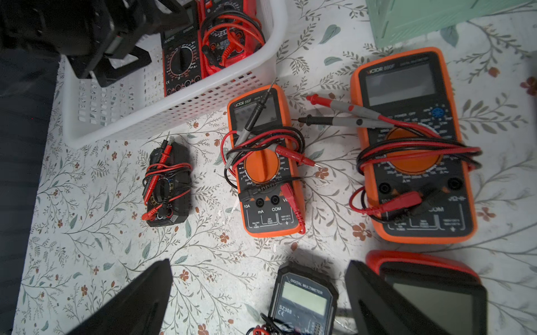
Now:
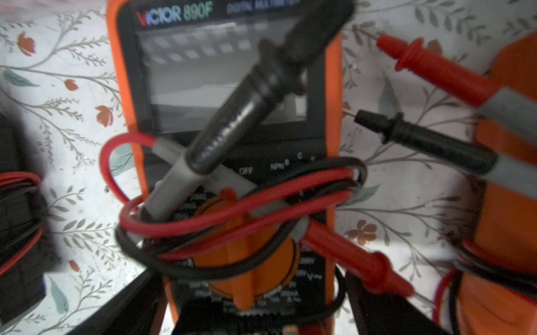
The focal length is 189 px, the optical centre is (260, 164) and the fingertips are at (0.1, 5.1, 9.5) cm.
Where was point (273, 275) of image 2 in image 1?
[272, 171]
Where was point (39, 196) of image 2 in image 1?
[189, 178]
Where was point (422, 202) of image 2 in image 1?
[345, 153]
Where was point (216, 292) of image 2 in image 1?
[253, 182]
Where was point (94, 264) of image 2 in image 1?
[205, 207]
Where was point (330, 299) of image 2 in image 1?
[291, 175]
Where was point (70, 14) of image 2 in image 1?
[210, 113]
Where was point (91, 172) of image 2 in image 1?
[209, 164]
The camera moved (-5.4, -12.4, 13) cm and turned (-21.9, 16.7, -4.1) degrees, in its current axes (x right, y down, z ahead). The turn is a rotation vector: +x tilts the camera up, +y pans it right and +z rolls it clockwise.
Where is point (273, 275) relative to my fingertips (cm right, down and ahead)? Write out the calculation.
In image 1: (272, 171)
Lens distortion: small
Without the rotation = (272, 171) rotated by (21.9, -16.7, 4.1) degrees = (217, 94)
Shift in y = 94 - 275 = -181 px
Pixels from centre = 94 - 164 = -70 px
Depth = (focal length * move down - pixels from centre * move ahead) / shift = (189 * (-12.4) - (-70) * 13) / (-181) = (-2343.6 - (-910)) / (-181) = -1433.6 / (-181) = 7.9 cm
Right of the camera ~ 0.5 cm
Down from the camera ~ 4.3 cm
Offset = (right, down, depth) - fingertips = (0.5, 4.3, 7.9) - (0.1, 5.1, 9.5) = (0.4, -0.8, -1.6) cm
Is that point where the fingertips would close? maybe
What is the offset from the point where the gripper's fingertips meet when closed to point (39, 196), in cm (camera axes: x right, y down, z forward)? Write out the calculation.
In image 1: (189, 178)
Lens distortion: small
Without the rotation = (189, 178) rotated by (21.9, -16.7, 4.1) degrees = (111, 90)
Shift in y = 90 - 196 = -106 px
Pixels from centre = 90 - 164 = -74 px
Depth = (focal length * move down - pixels from centre * move ahead) / shift = (189 * (-12.4) - (-74) * 13) / (-106) = (-2343.6 - (-962)) / (-106) = -1381.6 / (-106) = 13.0 cm
Right of the camera = (x - centre x) * depth / focal length = (39 - 260) * 13.0 / 189 = -15.2 cm
Down from the camera = (y - centre y) * depth / focal length = (196 - 164) * 13.0 / 189 = 2.2 cm
Offset = (right, down, depth) - fingertips = (-15.2, 2.2, 13.0) - (0.1, 5.1, 9.5) = (-15.3, -2.9, 3.5) cm
Is that point where the fingertips would close? no
